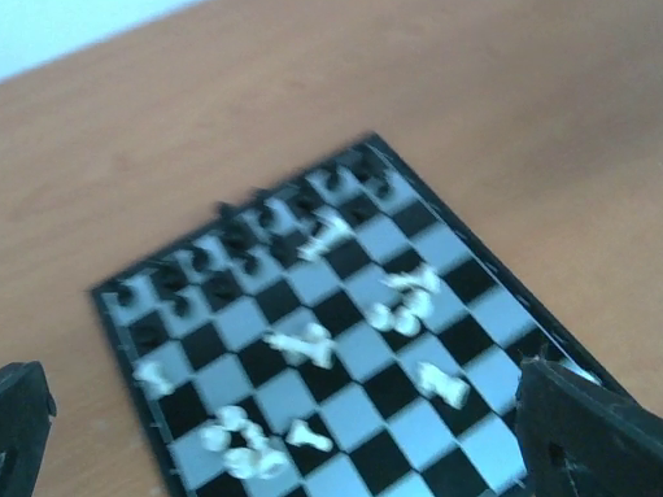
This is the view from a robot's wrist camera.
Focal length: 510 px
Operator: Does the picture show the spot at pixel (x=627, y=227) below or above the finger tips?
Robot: Above.
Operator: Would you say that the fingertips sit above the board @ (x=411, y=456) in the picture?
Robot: Yes.
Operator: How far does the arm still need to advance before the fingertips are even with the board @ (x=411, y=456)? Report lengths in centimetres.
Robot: 14.9 cm.
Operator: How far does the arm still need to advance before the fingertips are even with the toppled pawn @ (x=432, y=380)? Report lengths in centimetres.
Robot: 18.1 cm.
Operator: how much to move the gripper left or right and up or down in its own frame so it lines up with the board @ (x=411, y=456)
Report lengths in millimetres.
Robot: Right 81 mm, then down 198 mm.
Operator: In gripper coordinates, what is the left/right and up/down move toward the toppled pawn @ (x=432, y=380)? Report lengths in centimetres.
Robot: Right 9.8 cm, then down 16.7 cm.
